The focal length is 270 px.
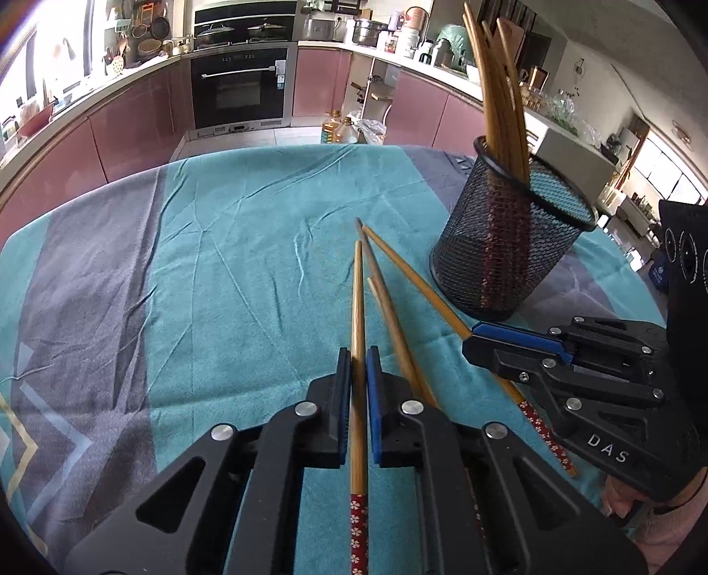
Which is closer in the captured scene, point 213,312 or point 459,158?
point 213,312

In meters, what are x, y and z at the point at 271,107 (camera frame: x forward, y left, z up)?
(1.803, 0.693, 1.459)

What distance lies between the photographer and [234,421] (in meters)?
0.112

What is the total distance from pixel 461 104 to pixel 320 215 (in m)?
0.821

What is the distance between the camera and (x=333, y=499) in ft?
0.319

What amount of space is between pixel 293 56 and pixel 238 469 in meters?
2.336

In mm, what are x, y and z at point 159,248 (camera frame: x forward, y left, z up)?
(164, 147, 28)

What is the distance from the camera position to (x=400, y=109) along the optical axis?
107.3 cm

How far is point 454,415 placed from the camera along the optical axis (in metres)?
0.131

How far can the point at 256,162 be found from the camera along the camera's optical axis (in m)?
0.232

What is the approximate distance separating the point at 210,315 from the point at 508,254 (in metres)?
0.174

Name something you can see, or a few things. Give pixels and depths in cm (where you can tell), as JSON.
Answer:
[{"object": "black mesh holder", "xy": [508, 247]}, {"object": "wooden chopstick", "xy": [358, 309], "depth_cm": 15.1}, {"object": "oven", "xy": [241, 89], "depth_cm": 157.2}]

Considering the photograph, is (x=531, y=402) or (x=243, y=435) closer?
(x=243, y=435)

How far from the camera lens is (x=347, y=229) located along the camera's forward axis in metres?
0.205

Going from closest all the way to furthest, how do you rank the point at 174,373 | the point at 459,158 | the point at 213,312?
the point at 174,373
the point at 213,312
the point at 459,158

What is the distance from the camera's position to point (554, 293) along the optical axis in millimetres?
204

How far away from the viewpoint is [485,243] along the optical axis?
143mm

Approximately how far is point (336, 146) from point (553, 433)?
298mm
